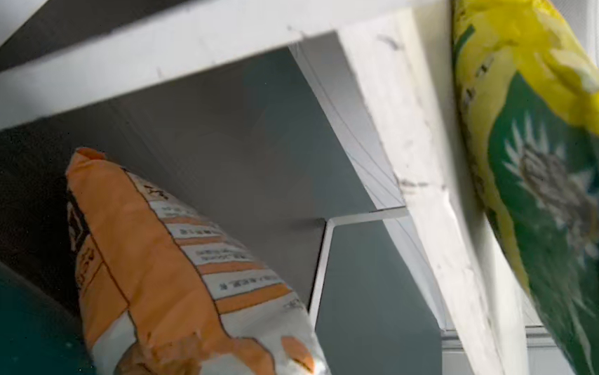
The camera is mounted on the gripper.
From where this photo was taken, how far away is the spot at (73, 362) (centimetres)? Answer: About 20.7 centimetres.
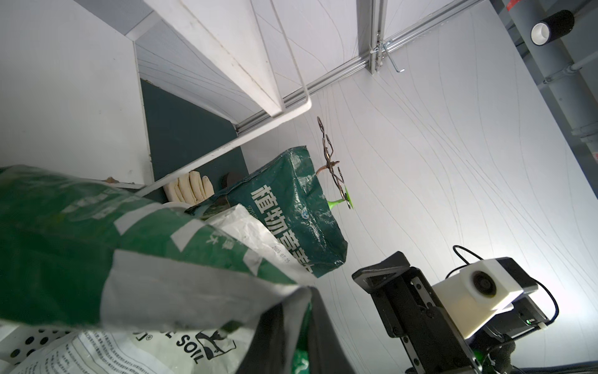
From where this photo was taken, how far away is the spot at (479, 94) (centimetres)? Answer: About 65.5 centimetres.
